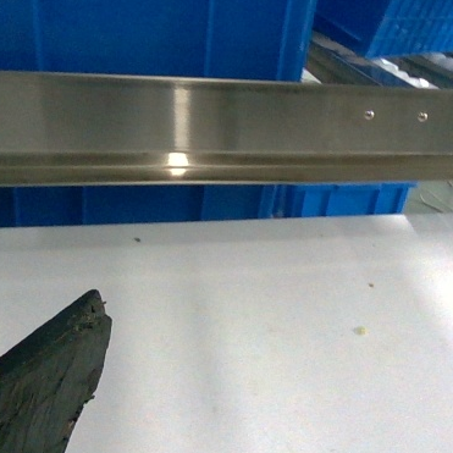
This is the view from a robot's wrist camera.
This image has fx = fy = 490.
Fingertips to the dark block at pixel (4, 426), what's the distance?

2.3 inches

